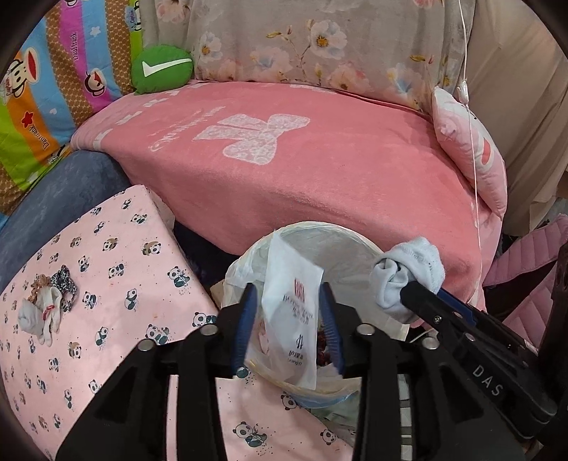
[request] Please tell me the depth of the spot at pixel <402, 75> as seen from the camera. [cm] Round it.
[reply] 59
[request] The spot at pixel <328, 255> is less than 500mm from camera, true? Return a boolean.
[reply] True
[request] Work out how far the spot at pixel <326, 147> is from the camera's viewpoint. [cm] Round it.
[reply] 44
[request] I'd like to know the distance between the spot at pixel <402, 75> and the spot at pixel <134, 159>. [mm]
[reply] 949
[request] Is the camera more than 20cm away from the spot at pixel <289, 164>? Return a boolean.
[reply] True
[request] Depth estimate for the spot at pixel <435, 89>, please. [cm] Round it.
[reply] 53
